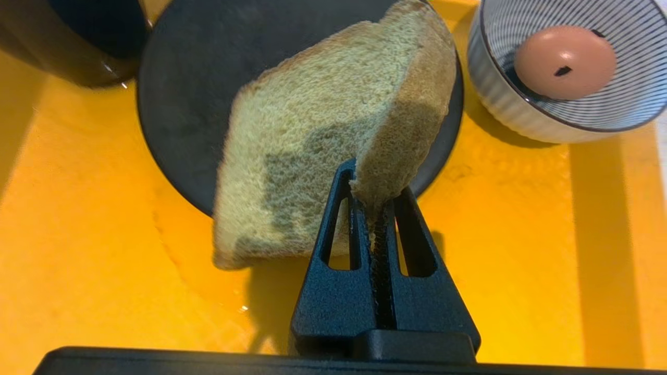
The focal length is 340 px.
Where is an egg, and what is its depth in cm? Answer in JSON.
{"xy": [565, 63], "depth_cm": 19.8}
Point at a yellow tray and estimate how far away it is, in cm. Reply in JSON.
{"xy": [78, 234], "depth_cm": 19.0}
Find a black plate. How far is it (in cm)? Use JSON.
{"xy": [183, 103], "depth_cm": 19.8}
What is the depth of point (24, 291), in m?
0.18
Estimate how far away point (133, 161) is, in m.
0.20
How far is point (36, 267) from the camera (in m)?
0.18
